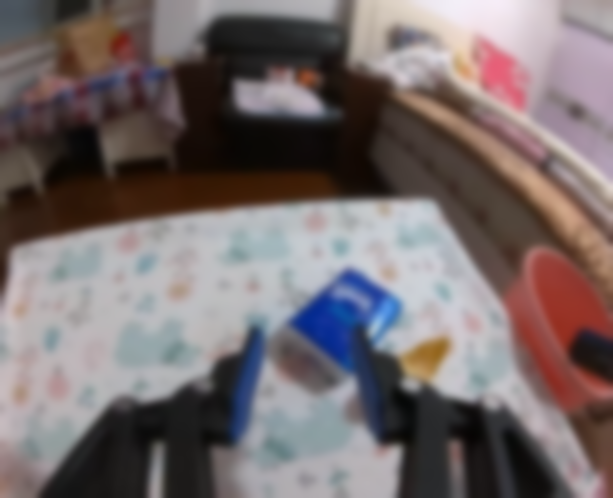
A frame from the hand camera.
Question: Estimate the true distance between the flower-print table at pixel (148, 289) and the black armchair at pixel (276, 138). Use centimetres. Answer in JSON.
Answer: {"answer_cm": 106.8}

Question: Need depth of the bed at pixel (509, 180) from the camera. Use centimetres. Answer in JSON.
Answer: {"answer_cm": 57.9}

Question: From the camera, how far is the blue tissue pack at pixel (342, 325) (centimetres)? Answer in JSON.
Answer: {"answer_cm": 17.2}

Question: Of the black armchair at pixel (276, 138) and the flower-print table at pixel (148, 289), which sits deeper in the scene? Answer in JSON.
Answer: {"answer": "black armchair"}

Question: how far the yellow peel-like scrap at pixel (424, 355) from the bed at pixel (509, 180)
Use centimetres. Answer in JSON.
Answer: {"answer_cm": 66.3}

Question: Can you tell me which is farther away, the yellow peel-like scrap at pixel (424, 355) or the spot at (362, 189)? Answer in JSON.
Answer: {"answer": "spot at (362, 189)"}

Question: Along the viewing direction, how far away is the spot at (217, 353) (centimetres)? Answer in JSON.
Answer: {"answer_cm": 17.3}

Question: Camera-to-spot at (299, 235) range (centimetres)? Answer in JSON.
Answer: {"answer_cm": 26.4}

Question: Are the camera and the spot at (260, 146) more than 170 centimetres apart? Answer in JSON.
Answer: {"answer": false}

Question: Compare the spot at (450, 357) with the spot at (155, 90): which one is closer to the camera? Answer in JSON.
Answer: {"answer": "spot at (450, 357)"}

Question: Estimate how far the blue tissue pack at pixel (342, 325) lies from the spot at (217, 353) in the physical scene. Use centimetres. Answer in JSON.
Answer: {"answer_cm": 8.7}

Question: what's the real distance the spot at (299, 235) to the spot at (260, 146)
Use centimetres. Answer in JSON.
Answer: {"answer_cm": 100.3}

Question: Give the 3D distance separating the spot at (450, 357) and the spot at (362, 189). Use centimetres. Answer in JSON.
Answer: {"answer_cm": 115.9}

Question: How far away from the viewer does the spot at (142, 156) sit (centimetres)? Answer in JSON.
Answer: {"answer_cm": 111.8}

